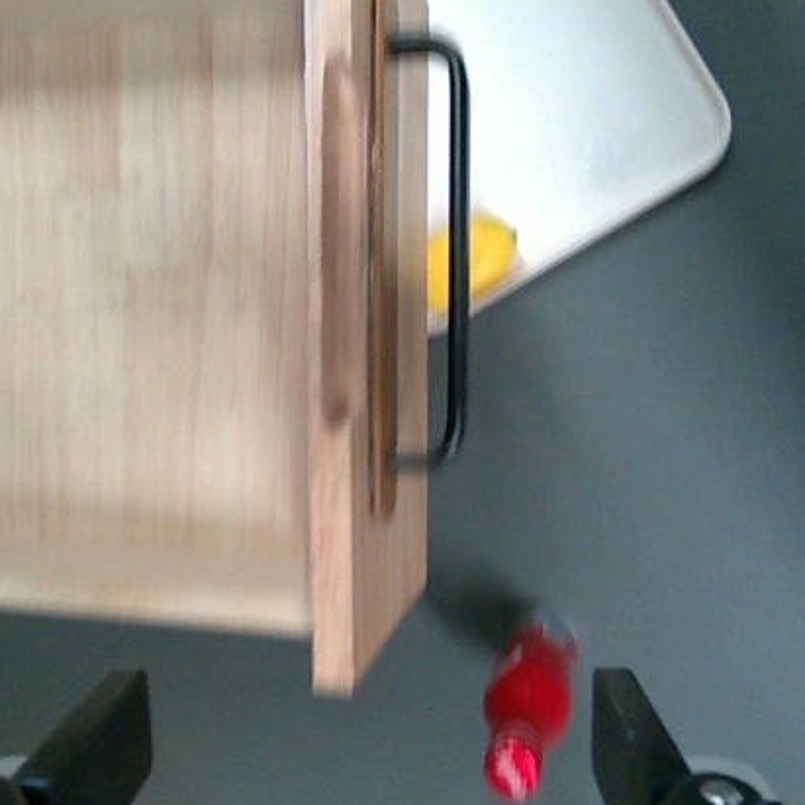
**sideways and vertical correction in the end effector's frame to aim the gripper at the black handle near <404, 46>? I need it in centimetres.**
right: 0.7, up: 17.3

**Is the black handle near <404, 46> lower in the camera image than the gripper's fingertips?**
no

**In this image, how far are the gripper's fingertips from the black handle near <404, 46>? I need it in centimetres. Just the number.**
22.1

